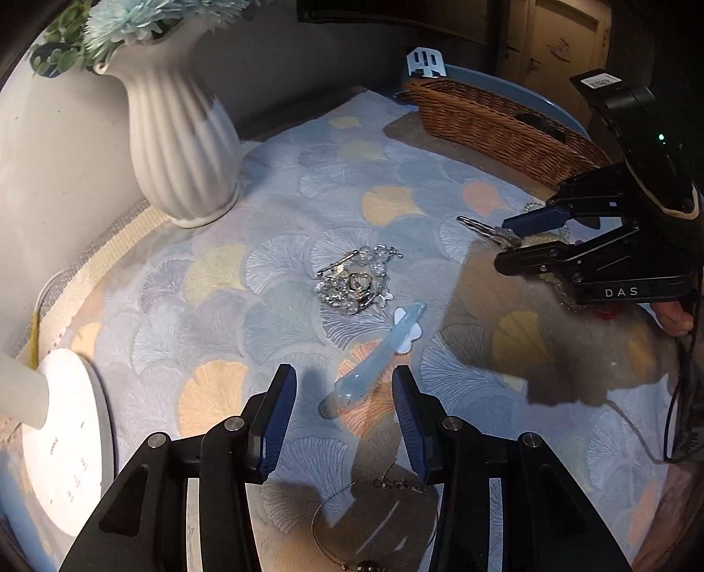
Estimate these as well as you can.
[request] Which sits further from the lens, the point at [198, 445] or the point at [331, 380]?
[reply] The point at [331, 380].
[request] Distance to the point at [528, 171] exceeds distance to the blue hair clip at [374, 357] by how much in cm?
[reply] Around 9.6cm.
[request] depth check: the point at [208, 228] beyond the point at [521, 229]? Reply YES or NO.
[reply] YES.
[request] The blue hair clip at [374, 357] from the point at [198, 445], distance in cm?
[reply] Around 10.0cm.
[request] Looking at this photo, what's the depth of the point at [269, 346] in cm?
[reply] Around 15.0cm.
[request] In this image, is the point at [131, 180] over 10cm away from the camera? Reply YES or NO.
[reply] YES.
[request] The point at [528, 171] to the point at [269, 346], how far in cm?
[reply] Around 32.7cm.
